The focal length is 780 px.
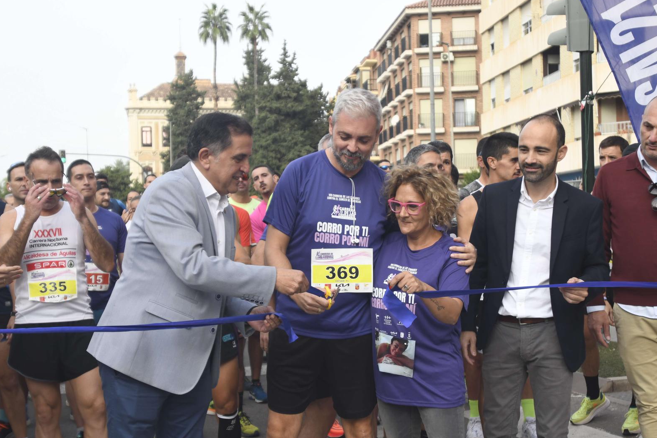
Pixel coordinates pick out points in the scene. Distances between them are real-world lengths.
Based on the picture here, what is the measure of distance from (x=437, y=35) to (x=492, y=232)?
193ft

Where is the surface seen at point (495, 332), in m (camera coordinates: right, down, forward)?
(0.90, 0.61, 4.17)

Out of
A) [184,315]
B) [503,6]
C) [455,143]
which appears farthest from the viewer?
[455,143]

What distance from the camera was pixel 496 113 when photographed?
46726mm

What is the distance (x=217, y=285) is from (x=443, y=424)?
50.9 inches

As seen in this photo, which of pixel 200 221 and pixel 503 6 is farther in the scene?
pixel 503 6

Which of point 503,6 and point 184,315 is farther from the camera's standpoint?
point 503,6

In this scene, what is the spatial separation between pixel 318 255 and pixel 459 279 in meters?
0.72

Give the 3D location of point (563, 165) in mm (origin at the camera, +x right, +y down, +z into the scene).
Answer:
(12332, -2791, 40910)

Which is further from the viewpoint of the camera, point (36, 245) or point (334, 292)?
point (36, 245)

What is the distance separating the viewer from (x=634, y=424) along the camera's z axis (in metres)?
5.99

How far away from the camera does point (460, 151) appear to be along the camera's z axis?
5949cm

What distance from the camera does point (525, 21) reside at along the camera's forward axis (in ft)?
140

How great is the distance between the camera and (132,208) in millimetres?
10222

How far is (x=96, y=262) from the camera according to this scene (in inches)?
202

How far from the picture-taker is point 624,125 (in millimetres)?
34905

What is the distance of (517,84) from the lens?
44.0 m

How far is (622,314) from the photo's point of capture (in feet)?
15.1

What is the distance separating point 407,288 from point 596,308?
49.7 inches

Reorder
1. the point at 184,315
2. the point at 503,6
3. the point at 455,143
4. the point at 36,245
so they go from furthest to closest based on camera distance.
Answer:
the point at 455,143 > the point at 503,6 > the point at 36,245 > the point at 184,315

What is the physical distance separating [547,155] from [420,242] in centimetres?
81

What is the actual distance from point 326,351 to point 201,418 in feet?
2.34

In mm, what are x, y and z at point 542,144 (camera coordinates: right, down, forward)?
(1110, -384, 4044)
